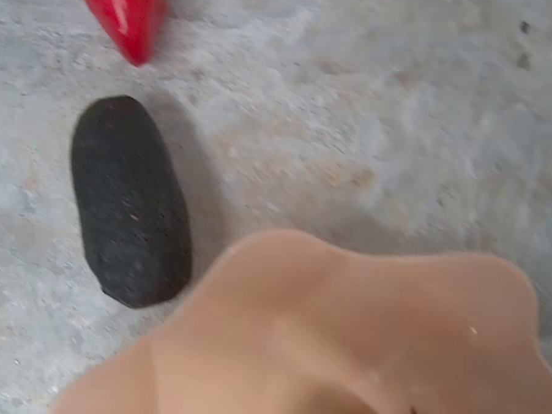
Q1. I need the image direction: is the dark avocado-like fruit located at (133, 211) up or down from the fruit bowl located at (313, 339) in this shot?
A1. up

Q2. Which direction, right or left, gets the fruit bowl located at (313, 339) over to the dark avocado-like fruit located at (133, 211)?
A2. left

Q3. Is the dark avocado-like fruit located at (133, 211) broader than 19 mm?
A3. Yes.

